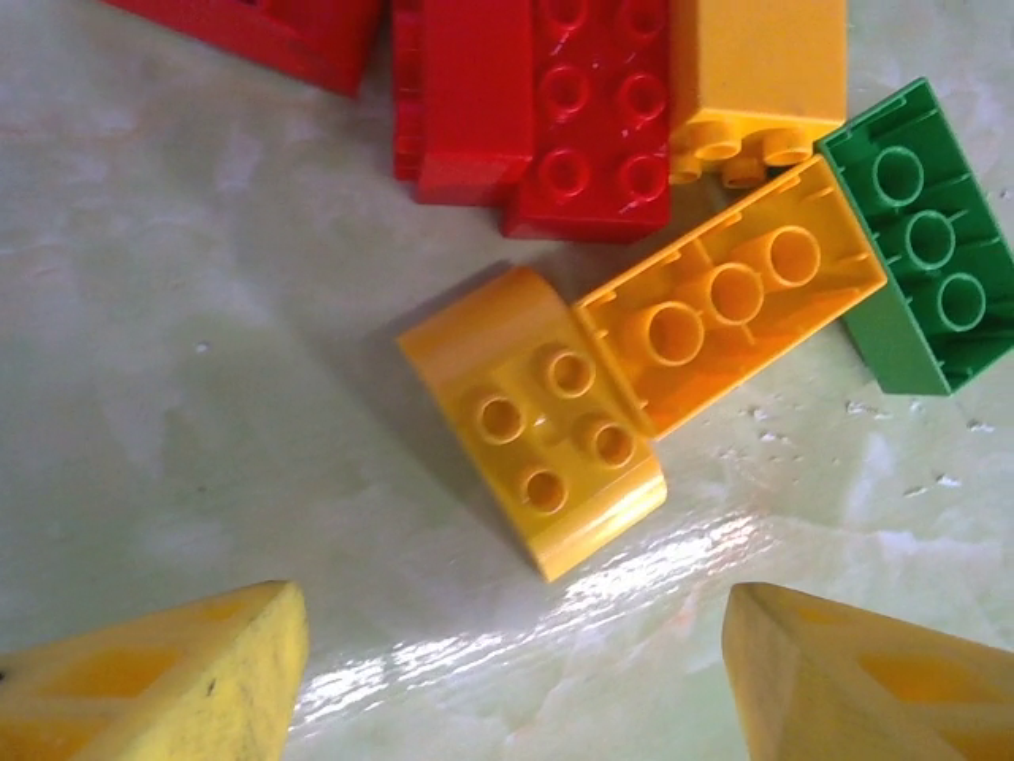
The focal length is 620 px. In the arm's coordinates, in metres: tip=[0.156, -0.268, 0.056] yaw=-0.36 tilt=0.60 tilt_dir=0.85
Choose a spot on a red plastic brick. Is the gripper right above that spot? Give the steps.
Red plastic brick: at (319, 40)
Where the gripper would land: (469, 522)
Gap right in the picture ≈ -0.032 m
Gap up in the picture ≈ 0.093 m
Picture right, in the arm's axes = (cos(yaw), sin(yaw)) = (cos(-0.36), sin(-0.36)) = (0.936, -0.352)
Picture up, in the arm's axes = (-sin(yaw), cos(yaw)) = (0.352, 0.936)
Move = gap right × picture right + gap up × picture up = -0.032 × (0.936, -0.352) + 0.093 × (0.352, 0.936) = (0.003, 0.098) m
Goal = tip + move = (0.156, -0.268) + (0.003, 0.098) = (0.159, -0.170) m
Length of the move = √(0.003² + 0.098²) = 0.098 m
Lined up (within 0.02 m)? 0.098 ≥ 0.02, so no
